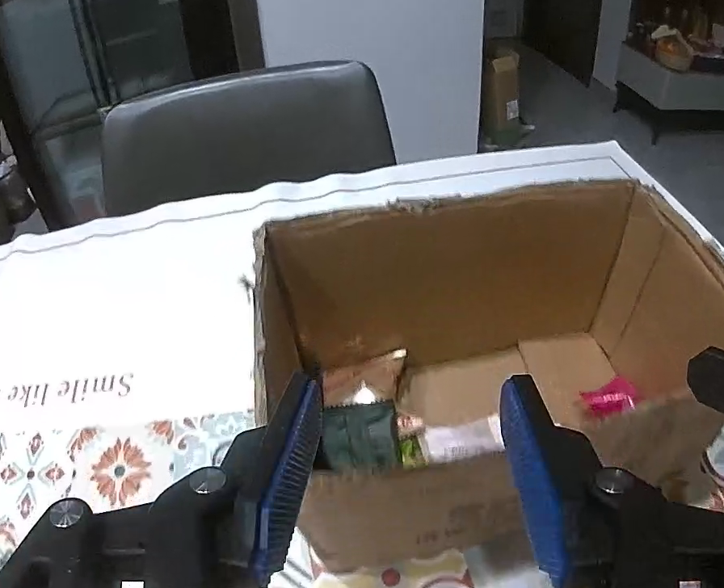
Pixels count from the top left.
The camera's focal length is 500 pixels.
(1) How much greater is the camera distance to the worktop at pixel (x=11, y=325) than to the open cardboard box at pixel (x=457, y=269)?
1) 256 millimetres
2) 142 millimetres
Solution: 2)
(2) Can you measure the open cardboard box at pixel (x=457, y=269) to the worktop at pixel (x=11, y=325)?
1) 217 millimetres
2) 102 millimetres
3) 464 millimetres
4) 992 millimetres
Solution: 3)
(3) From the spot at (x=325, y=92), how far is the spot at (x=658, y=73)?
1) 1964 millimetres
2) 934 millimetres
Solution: 1)
